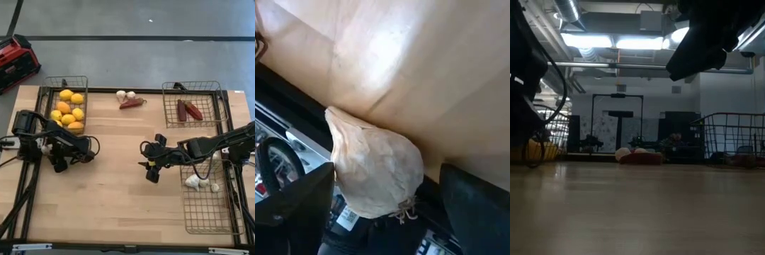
Q1. I want to know the distance between the gripper fingertips and the white papery garlic-like bulb at (x=376, y=170).
A1. 1.8 centimetres

